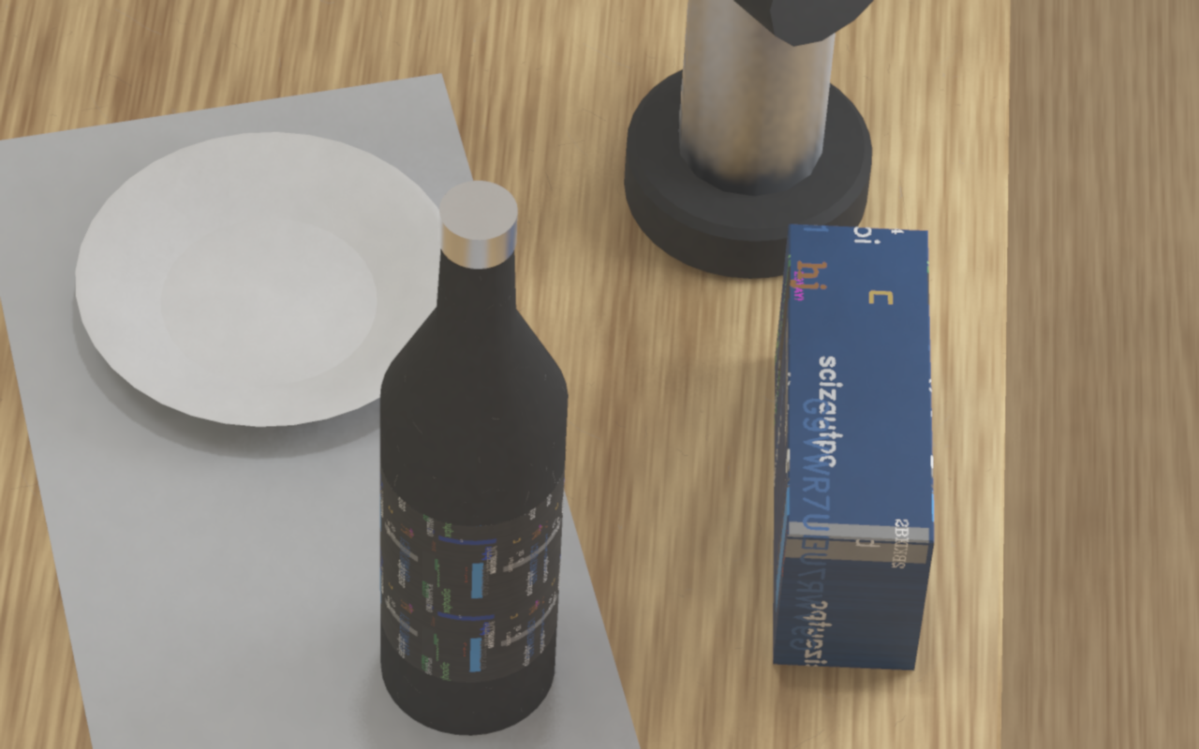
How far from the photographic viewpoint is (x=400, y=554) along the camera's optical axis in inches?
73.40

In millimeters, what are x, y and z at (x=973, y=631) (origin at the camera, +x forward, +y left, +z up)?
(1989, -164, -113)

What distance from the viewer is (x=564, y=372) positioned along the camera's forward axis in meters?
2.07

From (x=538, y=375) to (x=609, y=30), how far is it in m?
0.44

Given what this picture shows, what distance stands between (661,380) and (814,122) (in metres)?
0.14

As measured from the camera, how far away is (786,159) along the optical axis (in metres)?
2.08

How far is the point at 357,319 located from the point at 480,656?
240mm

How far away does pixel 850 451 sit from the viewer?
6.330 feet

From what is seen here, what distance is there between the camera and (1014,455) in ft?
9.34

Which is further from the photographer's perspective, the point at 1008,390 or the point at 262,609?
the point at 1008,390

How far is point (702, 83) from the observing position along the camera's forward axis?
2.06 meters

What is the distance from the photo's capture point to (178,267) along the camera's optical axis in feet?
6.88

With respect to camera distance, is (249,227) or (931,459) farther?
(249,227)

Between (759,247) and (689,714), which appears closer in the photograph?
(689,714)

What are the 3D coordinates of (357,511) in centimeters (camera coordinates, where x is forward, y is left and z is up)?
(201.7, 10.8, -6.1)

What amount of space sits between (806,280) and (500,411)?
245mm

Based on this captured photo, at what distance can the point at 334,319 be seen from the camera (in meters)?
2.08

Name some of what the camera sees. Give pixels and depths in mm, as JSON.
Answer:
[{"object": "box", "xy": [852, 448], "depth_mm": 1930}, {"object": "plate", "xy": [259, 277], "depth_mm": 2095}]
